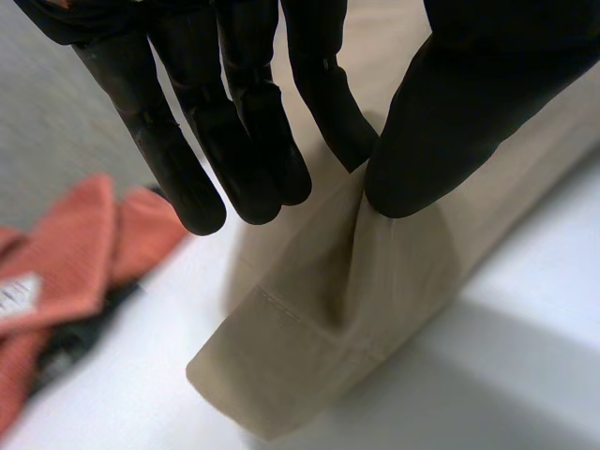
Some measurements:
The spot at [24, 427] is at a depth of 251 mm.
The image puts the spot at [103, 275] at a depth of 307 mm.
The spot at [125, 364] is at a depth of 249 mm.
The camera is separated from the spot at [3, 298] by 287 mm.
